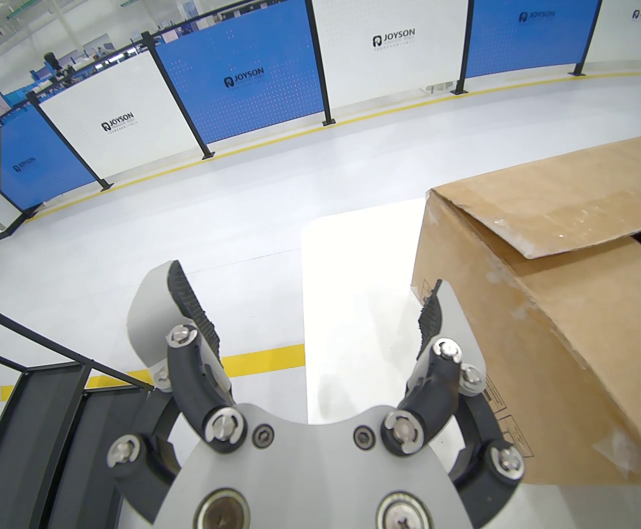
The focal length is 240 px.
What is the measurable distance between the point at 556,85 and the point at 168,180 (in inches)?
171.05

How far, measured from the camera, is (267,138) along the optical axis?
2.72m

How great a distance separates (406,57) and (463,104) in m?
0.74

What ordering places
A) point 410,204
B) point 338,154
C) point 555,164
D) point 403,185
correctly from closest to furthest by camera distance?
1. point 555,164
2. point 410,204
3. point 403,185
4. point 338,154

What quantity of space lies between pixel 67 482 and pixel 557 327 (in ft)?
5.08

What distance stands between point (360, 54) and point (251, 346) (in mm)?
2801

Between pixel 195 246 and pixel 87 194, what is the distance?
2476 mm

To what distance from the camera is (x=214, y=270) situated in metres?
1.50

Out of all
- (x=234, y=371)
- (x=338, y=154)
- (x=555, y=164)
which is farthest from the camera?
(x=338, y=154)

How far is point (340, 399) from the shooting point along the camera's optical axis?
0.27 meters

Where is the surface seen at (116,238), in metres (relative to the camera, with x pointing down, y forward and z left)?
(-0.284, 2.008, 1.692)

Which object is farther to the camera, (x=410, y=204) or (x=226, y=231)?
(x=226, y=231)

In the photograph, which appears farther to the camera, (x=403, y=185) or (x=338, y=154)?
(x=338, y=154)

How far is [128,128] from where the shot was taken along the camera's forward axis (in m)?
2.46

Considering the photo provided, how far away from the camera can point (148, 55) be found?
2.02m

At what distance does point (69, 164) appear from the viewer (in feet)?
8.65

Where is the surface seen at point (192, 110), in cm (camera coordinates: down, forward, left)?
(-167.7, 242.1, 125.0)

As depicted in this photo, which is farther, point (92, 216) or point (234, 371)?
point (92, 216)

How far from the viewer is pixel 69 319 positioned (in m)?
1.48

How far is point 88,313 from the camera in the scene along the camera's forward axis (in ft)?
4.83

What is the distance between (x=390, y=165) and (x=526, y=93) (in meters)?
1.94

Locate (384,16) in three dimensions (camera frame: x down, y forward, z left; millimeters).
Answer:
(-2309, 2015, -661)

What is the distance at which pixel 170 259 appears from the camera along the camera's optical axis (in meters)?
1.66
